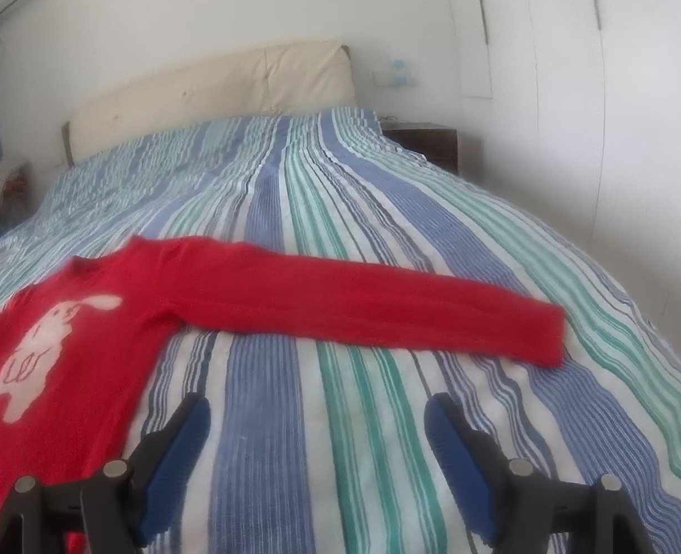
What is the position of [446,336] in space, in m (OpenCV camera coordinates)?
(0.077, 0.042, 0.238)

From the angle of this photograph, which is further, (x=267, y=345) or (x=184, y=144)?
(x=184, y=144)

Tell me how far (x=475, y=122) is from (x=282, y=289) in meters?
1.72

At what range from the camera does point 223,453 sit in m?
0.17

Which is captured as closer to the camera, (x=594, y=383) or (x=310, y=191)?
(x=594, y=383)

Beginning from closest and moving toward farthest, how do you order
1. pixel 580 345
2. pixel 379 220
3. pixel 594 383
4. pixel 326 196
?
1. pixel 594 383
2. pixel 580 345
3. pixel 379 220
4. pixel 326 196

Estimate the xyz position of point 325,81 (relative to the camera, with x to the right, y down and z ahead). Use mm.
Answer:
(-54, -942, 1462)

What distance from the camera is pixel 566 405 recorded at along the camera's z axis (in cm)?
17.1

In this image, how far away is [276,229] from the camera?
1.433ft

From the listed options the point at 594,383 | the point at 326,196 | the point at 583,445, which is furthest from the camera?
the point at 326,196

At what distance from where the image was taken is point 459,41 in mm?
1488

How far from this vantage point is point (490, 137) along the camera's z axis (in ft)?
4.84

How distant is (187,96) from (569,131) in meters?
1.63

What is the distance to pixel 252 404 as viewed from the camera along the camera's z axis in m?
0.20

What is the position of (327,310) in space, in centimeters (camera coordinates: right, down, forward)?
(-1.0, 2.7, 28.1)

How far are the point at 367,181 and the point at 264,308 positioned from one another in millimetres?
354

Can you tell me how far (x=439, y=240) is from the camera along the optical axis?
1.158 ft

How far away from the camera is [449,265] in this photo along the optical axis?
0.31 m

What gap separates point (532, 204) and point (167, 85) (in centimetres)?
177.0

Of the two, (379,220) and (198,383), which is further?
(379,220)

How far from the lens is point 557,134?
0.96 meters

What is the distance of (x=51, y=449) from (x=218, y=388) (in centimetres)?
14.1

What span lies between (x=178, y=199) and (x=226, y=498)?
74.0 cm
